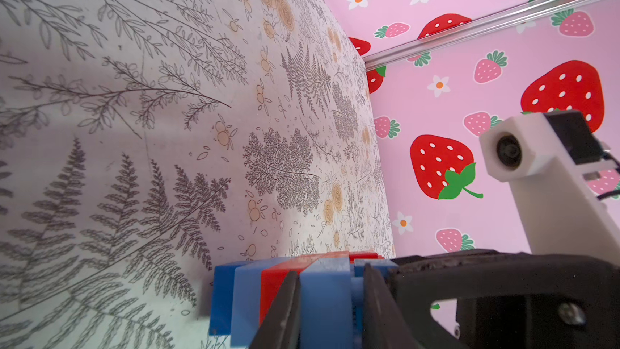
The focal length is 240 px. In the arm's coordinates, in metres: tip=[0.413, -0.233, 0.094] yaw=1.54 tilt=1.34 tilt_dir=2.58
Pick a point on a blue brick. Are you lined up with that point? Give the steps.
Blue brick: pixel (324, 309)
Going straight down, the gripper lands at: (278, 279)
Error right in the picture: about -0.015 m, after correcting for the viewing angle (in raw pixels, the point is right of the landing spot)
Error up in the picture: about -0.008 m
Picture right, in the arm's axes = (cos(yaw), sin(yaw)) = (cos(1.54), sin(1.54)) = (0.031, 1.000)
Picture up, in the arm's axes = (-sin(yaw), cos(yaw)) = (-1.000, 0.031)
Move = error right * picture right + error up * picture up = -0.015 * (0.031, 1.000) + (-0.008) * (-1.000, 0.031) = (0.008, -0.015) m
Goal = tip + move = (0.413, -0.233) + (0.008, -0.015) = (0.421, -0.248) m
Distance to move = sqrt(0.008^2 + (-0.015)^2) = 0.017 m
Lined up (within 0.02 m)? 0.017 < 0.02, so yes
